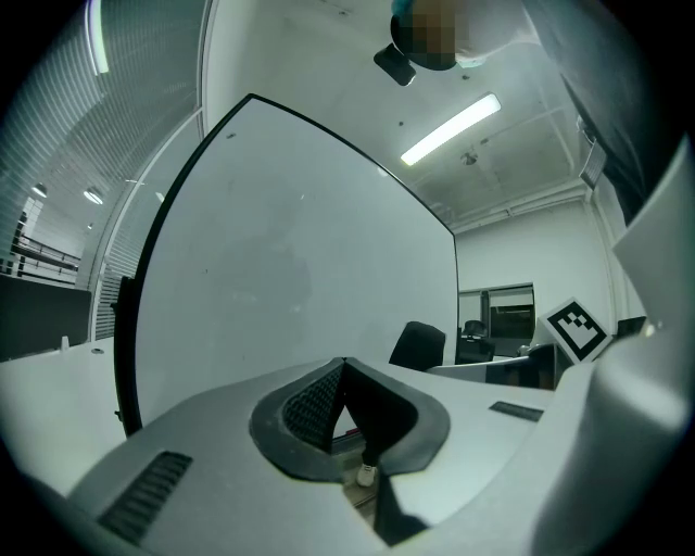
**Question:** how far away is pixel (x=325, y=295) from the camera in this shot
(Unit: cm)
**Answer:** Looks like 32.6 centimeters.

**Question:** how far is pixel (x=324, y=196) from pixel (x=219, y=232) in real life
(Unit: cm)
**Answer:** Straight line: 23.7 centimeters.

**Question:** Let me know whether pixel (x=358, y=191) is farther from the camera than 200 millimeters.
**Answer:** Yes

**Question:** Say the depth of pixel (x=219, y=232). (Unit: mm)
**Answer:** About 229 millimeters.

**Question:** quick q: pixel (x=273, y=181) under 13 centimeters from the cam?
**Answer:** No

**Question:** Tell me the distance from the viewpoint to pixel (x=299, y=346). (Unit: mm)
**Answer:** Around 279 millimeters.

